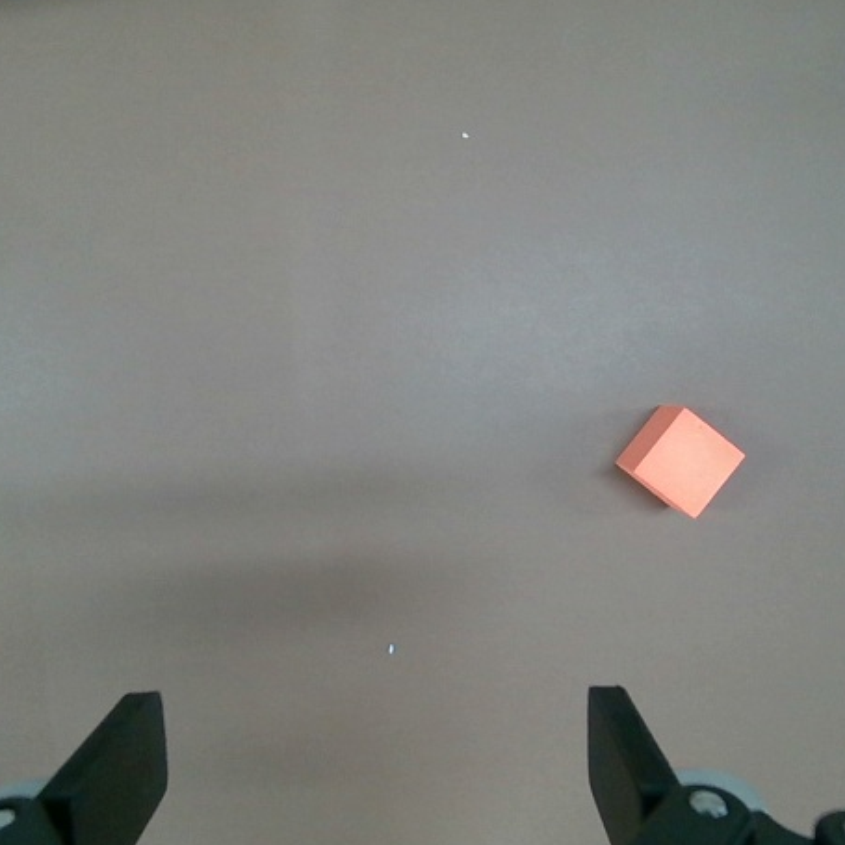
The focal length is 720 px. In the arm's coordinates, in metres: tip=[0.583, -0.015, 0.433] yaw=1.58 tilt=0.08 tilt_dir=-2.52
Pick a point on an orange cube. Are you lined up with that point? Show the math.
Orange cube: at (676, 455)
Going straight down, the gripper lands at: (430, 484)
Gap right in the image: about 0.184 m
Gap up in the image: about 0.026 m
Image right, in the arm's axes = (cos(yaw), sin(yaw)) = (cos(1.58), sin(1.58)) = (-0.009, 1.000)
Image up, in the arm's axes = (-sin(yaw), cos(yaw)) = (-1.000, -0.009)
Move = gap right * image right + gap up * image up = 0.184 * (-0.009, 1.000) + 0.026 * (-1.000, -0.009) = (-0.028, 0.184) m
Target = tip + move = (0.583, -0.015) + (-0.028, 0.184) = (0.555, 0.169) m
Length of the move = sqrt((-0.028)^2 + 0.184^2) = 0.186 m
Lined up (within 0.02 m)? 0.186 >= 0.02, so no
